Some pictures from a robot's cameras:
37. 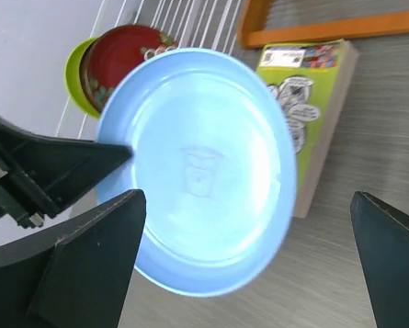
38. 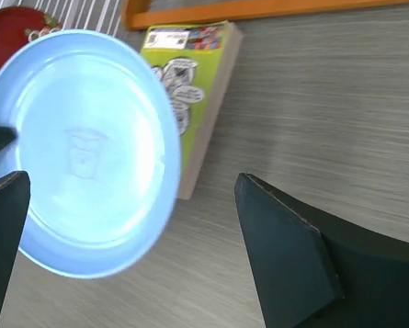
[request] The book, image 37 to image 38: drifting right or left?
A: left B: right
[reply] A
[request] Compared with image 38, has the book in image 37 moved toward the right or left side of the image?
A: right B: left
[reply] A
